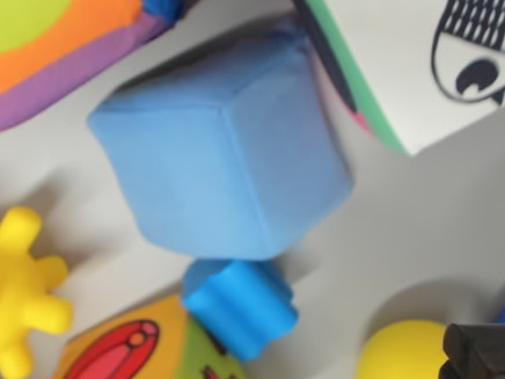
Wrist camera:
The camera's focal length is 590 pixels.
* **the soft blue cube width (millimeters):** 93
* **farther item, the soft blue cube vs the bin:** bin
* **range to the black bird drawing (millimeters):** 171
